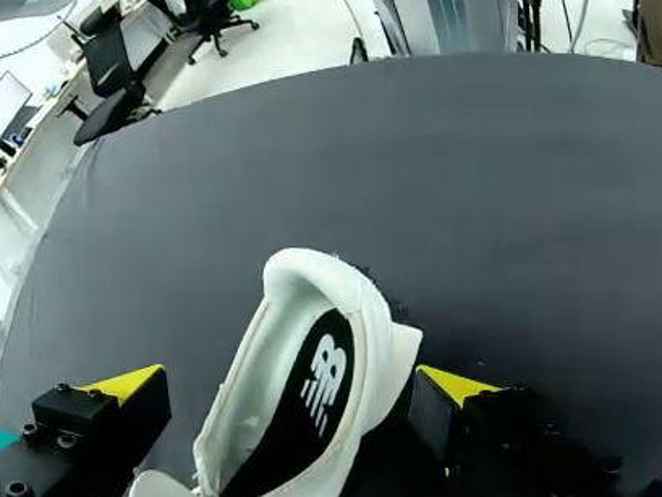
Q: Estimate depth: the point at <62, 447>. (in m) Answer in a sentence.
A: From the lens, the point at <62, 447> is about 0.047 meters away.
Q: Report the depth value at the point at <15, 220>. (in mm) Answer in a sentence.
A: Along the camera's viewing axis, the point at <15, 220> is 1777 millimeters out.
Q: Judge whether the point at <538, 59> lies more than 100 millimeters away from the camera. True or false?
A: True.
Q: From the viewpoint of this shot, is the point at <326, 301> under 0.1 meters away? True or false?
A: False.
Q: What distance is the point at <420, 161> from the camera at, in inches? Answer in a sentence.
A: The distance from the camera to the point at <420, 161> is 11.9 inches.
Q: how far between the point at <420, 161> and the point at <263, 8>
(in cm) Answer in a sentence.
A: The real-world distance between the point at <420, 161> and the point at <263, 8> is approximately 321.4 centimeters.
